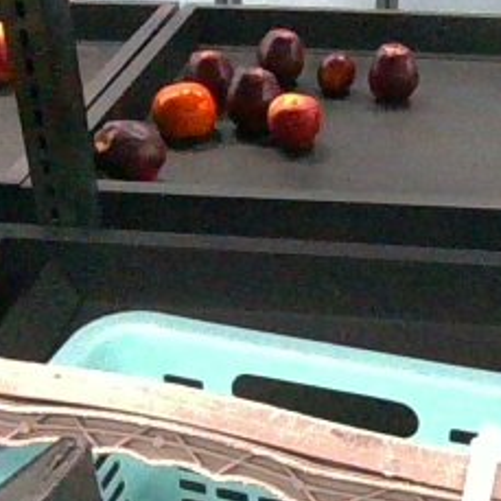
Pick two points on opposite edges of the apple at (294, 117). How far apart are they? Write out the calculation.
True size ≈ 7.6 cm
Edges: (294, 95), (294, 149)
Size in the image = 149 - 95 = 54 px
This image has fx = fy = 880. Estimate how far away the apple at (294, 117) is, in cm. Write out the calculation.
Depth = focal length * true size / size in the image = 880 * 7.6 / 54 = 123.9 cm
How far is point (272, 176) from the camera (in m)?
1.140
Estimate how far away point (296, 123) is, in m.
1.206
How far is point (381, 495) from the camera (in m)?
0.246
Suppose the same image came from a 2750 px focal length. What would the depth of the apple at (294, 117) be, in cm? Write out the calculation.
Depth = focal length * true size / size in the image = 2750 * 7.6 / 54 = 387.0 cm
